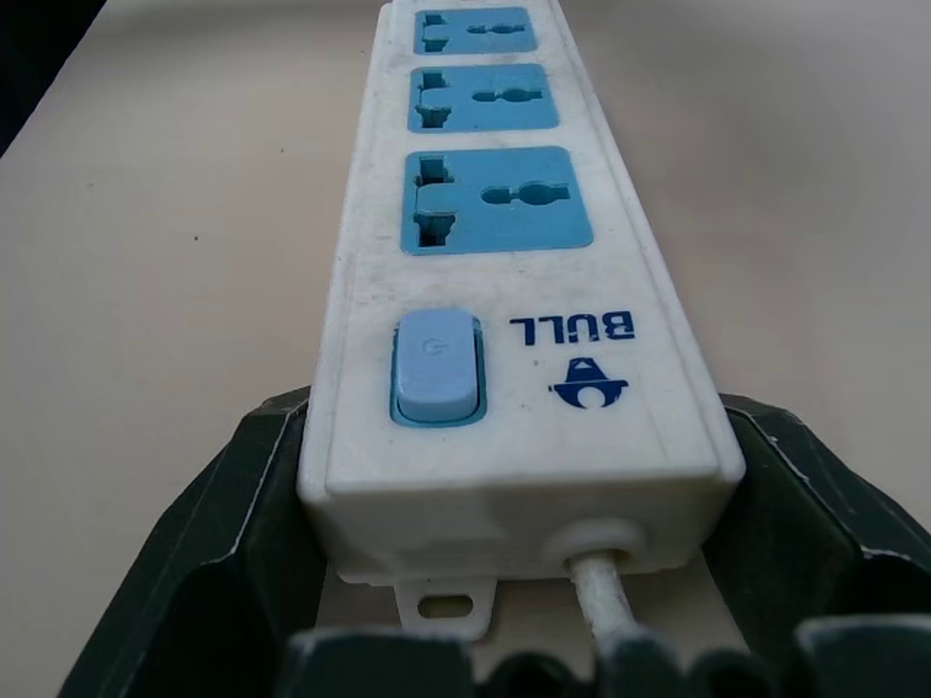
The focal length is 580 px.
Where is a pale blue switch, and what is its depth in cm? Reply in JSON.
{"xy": [434, 352], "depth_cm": 7.4}
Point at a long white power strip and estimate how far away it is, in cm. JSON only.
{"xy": [518, 420], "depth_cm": 7.1}
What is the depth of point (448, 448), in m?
0.069
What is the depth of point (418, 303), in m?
0.084
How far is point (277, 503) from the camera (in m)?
0.063
